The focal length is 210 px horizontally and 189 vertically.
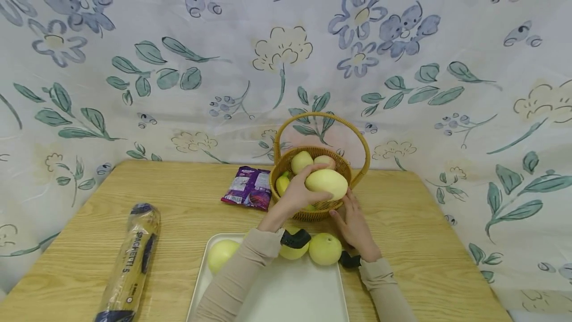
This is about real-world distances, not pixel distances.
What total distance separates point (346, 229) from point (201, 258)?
333 millimetres

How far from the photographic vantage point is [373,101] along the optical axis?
21.79 inches

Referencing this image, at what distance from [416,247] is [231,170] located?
56.8 cm

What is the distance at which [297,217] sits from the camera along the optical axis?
56.4 cm

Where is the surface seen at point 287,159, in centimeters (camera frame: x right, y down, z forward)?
(-1.5, -0.7, 66.1)

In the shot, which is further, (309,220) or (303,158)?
(303,158)

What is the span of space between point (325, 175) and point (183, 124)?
0.423 m

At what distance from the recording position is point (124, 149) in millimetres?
639

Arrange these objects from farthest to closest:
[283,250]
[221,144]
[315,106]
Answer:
[221,144]
[315,106]
[283,250]

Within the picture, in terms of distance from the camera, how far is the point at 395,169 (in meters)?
0.734

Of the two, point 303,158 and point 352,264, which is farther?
point 303,158

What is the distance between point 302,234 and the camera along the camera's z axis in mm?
385

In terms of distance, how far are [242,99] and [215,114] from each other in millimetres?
88

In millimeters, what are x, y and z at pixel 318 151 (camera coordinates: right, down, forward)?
(85, -35, 690)

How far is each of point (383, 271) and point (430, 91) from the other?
18.65 inches

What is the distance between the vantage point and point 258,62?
472mm

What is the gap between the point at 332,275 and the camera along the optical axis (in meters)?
0.466

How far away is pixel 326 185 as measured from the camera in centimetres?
41.6

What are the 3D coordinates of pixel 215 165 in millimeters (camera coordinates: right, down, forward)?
(-249, 15, 695)

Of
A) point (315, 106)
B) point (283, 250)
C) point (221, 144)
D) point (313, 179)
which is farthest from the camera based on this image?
point (221, 144)

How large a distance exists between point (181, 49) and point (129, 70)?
0.454 ft

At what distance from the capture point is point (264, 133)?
63.2cm

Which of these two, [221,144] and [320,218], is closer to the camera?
[320,218]
